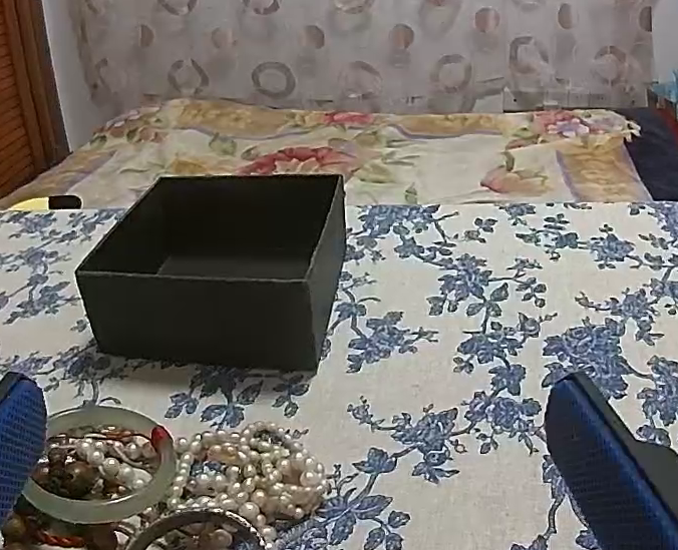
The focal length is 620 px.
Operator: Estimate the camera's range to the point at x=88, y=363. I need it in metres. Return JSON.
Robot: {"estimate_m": 0.333}
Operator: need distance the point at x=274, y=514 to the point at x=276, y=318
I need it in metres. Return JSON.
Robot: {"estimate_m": 0.100}
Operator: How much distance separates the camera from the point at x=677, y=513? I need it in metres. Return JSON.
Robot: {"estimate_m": 0.070}
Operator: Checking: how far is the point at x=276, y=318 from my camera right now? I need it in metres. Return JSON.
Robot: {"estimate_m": 0.304}
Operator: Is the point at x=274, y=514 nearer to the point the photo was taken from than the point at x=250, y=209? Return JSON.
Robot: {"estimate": true}
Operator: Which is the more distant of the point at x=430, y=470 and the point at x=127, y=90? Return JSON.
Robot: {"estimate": "point at x=127, y=90"}
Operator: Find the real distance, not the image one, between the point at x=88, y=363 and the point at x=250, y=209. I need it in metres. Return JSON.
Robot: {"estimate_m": 0.149}
